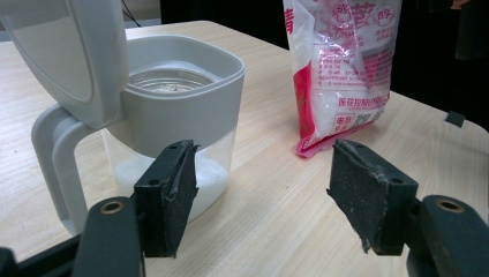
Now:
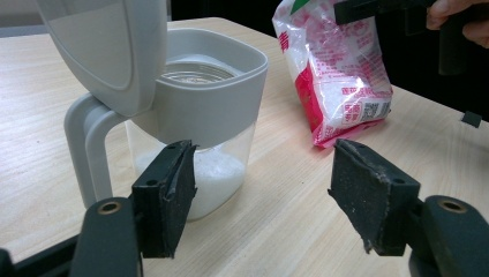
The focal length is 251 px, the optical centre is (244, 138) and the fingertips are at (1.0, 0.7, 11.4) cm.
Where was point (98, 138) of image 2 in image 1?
[67, 150]
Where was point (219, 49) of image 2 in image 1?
[198, 55]
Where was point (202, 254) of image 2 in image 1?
[183, 263]
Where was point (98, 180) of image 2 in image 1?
[69, 193]
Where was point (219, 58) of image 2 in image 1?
[198, 64]
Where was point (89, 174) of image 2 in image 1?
[61, 187]
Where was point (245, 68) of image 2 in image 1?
[223, 74]
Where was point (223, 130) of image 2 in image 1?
[202, 137]
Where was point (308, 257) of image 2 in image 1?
[290, 264]
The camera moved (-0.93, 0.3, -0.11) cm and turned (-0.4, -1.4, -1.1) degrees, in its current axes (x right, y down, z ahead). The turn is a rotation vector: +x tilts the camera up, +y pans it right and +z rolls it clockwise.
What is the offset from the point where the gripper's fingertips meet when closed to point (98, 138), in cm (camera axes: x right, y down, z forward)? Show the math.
Match in image 1: (67, 150)
Lens distortion: small
Without the rotation = (67, 150) rotated by (0.4, 1.4, 1.1) degrees = (76, 145)
Disparity in x = 76 - 98 = -22 px
Pixels from centre = 76 - 244 = -168 px
Depth = (focal length · move right - pixels from centre · move ahead) / disparity = (251 · (-0.93) - (-168) · (-0.11)) / (-22) = (-233.43 - 18.48) / (-22) = -251.91 / (-22) = 11.5 cm
Right of the camera = (x - centre x) · depth / focal length = (98 - 244) · 11.5 / 251 = -6.7 cm
Down from the camera = (y - centre y) · depth / focal length = (138 - 138) · 11.5 / 251 = 0.0 cm
Offset = (right, down, depth) - fingertips = (-6.7, 0.0, 11.5) - (1.0, 0.7, 11.4) = (-7.7, -0.7, 0.1) cm
Between the fingers? no
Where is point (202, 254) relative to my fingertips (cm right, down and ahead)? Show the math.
Match in image 1: (183, 263)
Lens distortion: small
Without the rotation = (183, 263) rotated by (0.4, 1.4, 1.1) degrees = (187, 259)
Disparity in x = 187 - 202 = -15 px
Pixels from centre = 187 - 244 = -57 px
Depth = (focal length · move right - pixels from centre · move ahead) / disparity = (251 · (-0.93) - (-57) · (-0.11)) / (-15) = (-233.43 - 6.27) / (-15) = -239.7 / (-15) = 16.0 cm
Right of the camera = (x - centre x) · depth / focal length = (202 - 244) · 16.0 / 251 = -2.7 cm
Down from the camera = (y - centre y) · depth / focal length = (254 - 138) · 16.0 / 251 = 7.4 cm
Offset = (right, down, depth) - fingertips = (-2.7, 7.4, 16.0) - (1.0, 0.7, 11.4) = (-3.7, 6.7, 4.6) cm
Between the fingers? no
